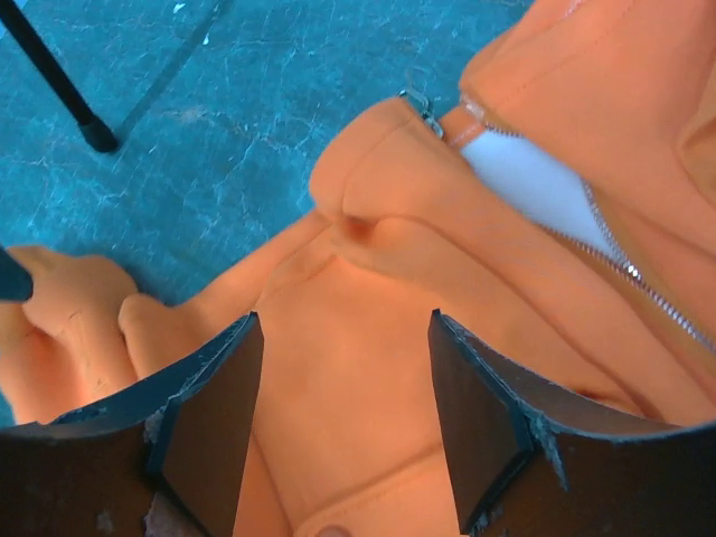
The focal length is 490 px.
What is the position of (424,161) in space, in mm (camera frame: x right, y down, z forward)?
(28, -45, 203)

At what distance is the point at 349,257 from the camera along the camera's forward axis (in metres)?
0.208

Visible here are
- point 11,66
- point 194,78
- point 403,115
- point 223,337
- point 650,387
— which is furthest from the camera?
point 11,66

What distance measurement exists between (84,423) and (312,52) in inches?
10.84

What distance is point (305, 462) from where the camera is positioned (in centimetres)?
23.0

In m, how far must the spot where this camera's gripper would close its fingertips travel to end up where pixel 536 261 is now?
0.084

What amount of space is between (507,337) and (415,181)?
0.237ft

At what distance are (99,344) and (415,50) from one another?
23.3 centimetres

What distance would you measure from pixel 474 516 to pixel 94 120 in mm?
347

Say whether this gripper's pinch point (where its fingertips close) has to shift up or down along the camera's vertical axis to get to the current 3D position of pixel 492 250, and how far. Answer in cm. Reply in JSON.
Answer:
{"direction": "up", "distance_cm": 2.4}

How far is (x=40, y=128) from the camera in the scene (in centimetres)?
39.1

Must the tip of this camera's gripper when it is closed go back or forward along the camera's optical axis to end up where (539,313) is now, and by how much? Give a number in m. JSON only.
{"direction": "forward", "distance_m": 0.034}

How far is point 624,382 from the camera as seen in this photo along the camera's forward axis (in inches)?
6.80

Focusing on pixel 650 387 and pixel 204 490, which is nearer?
pixel 204 490

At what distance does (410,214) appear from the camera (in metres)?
0.201

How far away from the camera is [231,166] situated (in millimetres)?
301

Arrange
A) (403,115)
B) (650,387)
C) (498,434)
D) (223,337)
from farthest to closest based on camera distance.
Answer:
(403,115)
(650,387)
(223,337)
(498,434)

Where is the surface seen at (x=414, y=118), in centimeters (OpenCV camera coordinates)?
(2.5, -6.7, 21.7)

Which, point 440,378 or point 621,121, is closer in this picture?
point 440,378

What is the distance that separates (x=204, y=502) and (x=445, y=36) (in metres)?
0.252

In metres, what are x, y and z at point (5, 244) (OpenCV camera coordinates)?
(-0.281, -0.019, 0.378)

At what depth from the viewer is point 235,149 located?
303 mm

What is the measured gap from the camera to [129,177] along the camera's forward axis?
33.7 centimetres

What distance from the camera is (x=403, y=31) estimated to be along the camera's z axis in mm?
272

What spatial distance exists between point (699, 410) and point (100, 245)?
0.347 m

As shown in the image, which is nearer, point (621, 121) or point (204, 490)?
point (204, 490)

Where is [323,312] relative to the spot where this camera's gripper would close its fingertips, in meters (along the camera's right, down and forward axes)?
(-0.013, 0.005, 0.097)
